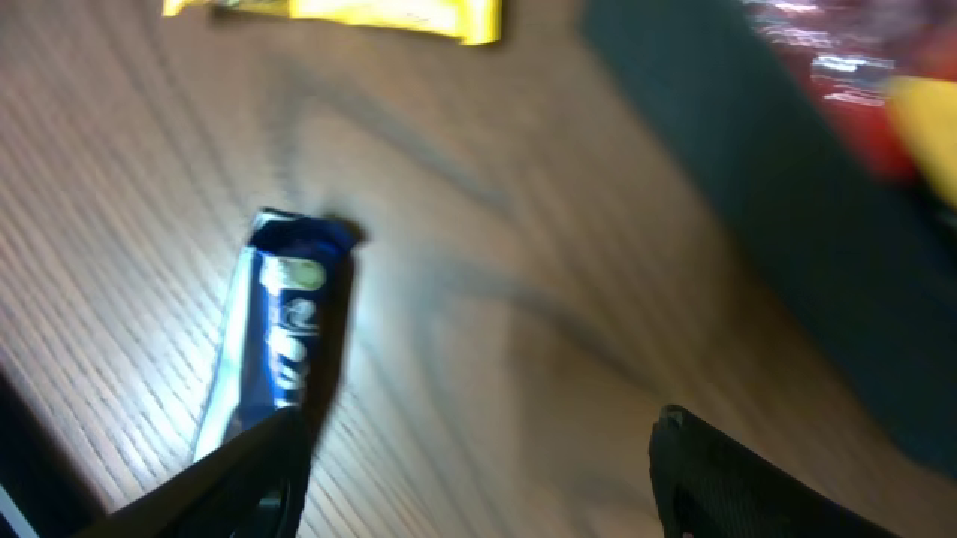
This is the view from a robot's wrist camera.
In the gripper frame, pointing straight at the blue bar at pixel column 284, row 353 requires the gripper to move down.
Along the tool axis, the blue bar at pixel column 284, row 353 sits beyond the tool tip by 3 in.
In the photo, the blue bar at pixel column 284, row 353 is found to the left of the gripper.
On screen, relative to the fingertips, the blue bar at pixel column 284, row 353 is higher.
